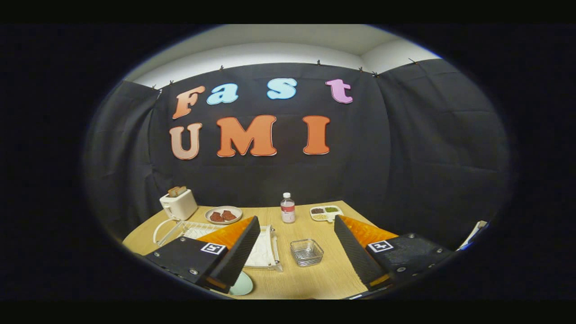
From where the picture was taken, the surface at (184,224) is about 0.467 m away.
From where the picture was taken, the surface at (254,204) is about 0.824 m away.
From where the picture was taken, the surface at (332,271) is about 0.298 m away.
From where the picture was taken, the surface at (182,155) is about 0.769 m away.
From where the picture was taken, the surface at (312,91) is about 0.769 m away.
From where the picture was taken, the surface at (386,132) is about 0.812 m away.
